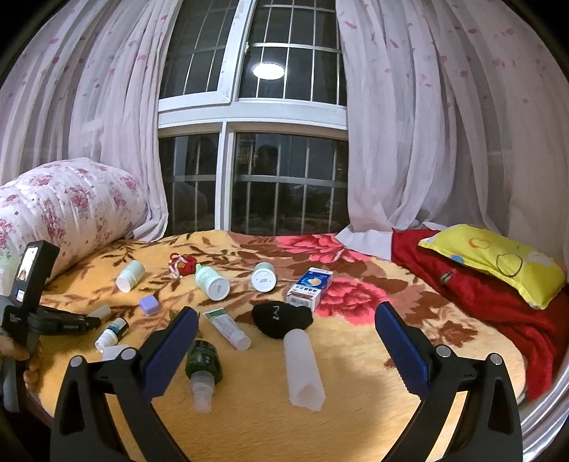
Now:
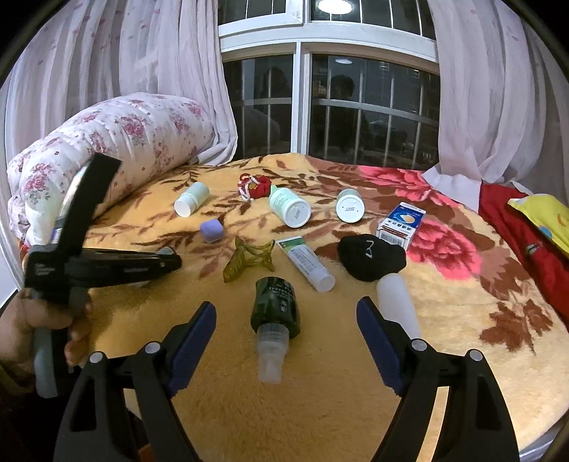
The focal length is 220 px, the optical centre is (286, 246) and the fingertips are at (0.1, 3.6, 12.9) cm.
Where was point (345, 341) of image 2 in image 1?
[258, 382]
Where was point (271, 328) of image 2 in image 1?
[201, 374]
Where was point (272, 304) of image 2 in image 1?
[200, 358]
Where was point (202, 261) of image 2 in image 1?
[144, 331]
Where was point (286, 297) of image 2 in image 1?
[209, 354]
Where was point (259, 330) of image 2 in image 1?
[192, 377]
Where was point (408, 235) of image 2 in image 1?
[313, 296]
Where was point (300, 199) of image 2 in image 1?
[220, 277]
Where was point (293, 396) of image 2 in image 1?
[220, 421]
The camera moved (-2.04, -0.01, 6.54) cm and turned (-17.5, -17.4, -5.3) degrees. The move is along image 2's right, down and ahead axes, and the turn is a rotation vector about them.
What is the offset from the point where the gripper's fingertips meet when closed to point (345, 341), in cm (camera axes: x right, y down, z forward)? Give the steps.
Match in image 1: (258, 382)
Lens distortion: too large to triangulate
Depth: about 15.5 cm
Right of the camera: about 4.6 cm
Down from the camera: about 7.4 cm
From the fingertips = (right, down, depth) - fingertips = (4.6, 7.4, 15.5) - (0.1, 3.6, 12.9) = (4.5, 3.8, 2.6) cm
Would the fingertips close on that exact spot? no
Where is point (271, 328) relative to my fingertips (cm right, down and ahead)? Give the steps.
Match in image 1: (201, 374)
Lens distortion: too large to triangulate
Depth: about 13.5 cm
Right of the camera: about -1.0 cm
Down from the camera: about 5.3 cm
From the fingertips = (right, down, depth) - fingertips = (-1.0, 5.3, 13.5) - (0.1, 3.6, 12.9) = (-1.1, 1.7, 0.6) cm
Would the fingertips close on that exact spot? maybe
